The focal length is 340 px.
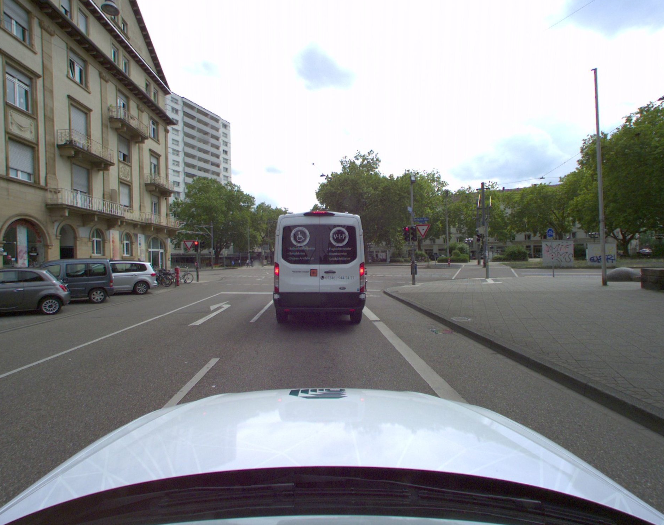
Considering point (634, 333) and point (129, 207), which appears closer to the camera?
point (634, 333)

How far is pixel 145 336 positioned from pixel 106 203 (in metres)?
18.8

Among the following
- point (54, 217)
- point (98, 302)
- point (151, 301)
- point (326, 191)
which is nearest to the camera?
point (98, 302)

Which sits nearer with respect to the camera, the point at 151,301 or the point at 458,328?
the point at 458,328

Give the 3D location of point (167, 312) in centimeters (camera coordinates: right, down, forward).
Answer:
(-523, 155, 1053)

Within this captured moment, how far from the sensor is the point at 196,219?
74559 mm

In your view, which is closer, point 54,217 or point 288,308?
point 288,308

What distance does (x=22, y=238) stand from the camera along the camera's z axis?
16.6 meters

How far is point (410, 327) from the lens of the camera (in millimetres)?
7587

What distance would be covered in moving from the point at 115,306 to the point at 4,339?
17.9 feet

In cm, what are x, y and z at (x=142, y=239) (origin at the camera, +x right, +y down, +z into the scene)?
(-1610, -197, 2805)

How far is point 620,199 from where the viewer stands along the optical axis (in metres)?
49.4

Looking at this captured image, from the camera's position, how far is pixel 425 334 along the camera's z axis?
698 centimetres

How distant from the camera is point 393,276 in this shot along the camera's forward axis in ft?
82.8

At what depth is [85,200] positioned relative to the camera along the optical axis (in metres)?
21.4

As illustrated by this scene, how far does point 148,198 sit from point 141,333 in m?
26.1

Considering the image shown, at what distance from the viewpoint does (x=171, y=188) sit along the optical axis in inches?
1269

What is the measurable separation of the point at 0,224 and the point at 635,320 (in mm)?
22777

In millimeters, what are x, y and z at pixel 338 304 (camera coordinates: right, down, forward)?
(105, 856, 7177)

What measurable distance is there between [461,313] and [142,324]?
26.0ft

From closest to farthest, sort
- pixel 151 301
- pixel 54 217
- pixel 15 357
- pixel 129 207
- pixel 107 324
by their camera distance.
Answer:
pixel 15 357 → pixel 107 324 → pixel 151 301 → pixel 54 217 → pixel 129 207

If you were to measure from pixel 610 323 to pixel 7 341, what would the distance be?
12345 millimetres

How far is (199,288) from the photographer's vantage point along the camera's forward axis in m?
19.8
